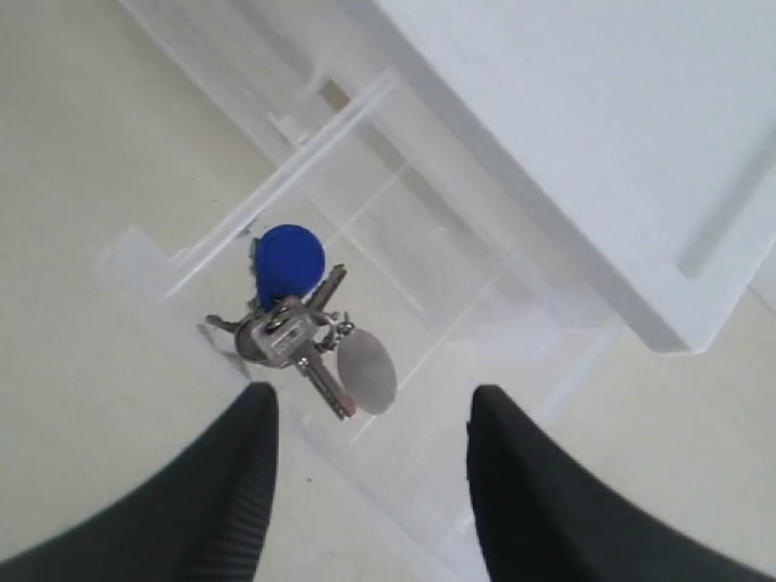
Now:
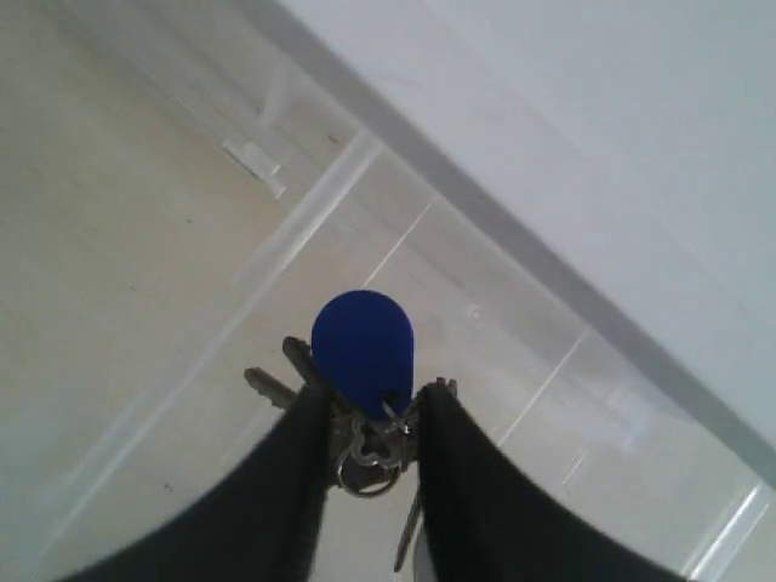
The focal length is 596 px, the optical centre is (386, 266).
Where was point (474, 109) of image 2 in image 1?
[448, 52]
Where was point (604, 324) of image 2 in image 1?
[519, 189]
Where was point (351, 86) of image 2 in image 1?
[381, 34]
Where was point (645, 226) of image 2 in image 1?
[542, 129]
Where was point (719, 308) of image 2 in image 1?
[584, 181]
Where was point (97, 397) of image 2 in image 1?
[126, 333]
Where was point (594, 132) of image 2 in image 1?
[514, 77]
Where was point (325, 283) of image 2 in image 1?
hidden
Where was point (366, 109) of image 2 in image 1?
[388, 50]
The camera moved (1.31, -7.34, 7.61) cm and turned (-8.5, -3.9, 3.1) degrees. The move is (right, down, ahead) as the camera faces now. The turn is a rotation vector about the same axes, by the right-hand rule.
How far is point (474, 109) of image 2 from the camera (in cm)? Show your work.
In image 1: (448, 52)
Lens distortion: small
Corrected for the turn = (448, 52) rotated by (8.5, 3.9, -3.1) degrees = (480, -61)
Shift in y = -61 − 109 = -170 px
Pixels from centre = -61 − 266 = -327 px
Depth = (focal length × move down − pixels from centre × move ahead) ÷ shift = (596 × (-7.34) − (-327) × 7.61) ÷ (-170) = (-4374.64 − (-2488.47)) ÷ (-170) = -1886.17 ÷ (-170) = 11.1 cm
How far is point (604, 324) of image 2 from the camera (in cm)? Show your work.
In image 1: (519, 189)
Lens distortion: small
Corrected for the turn = (519, 189) rotated by (8.5, 3.9, -3.1) degrees = (560, 86)
Shift in y = 86 − 324 = -238 px
Pixels from centre = 86 − 266 = -180 px
Depth = (focal length × move down − pixels from centre × move ahead) ÷ shift = (596 × (-7.34) − (-180) × 7.61) ÷ (-238) = (-4374.64 − (-1369.8)) ÷ (-238) = -3004.84 ÷ (-238) = 12.6 cm
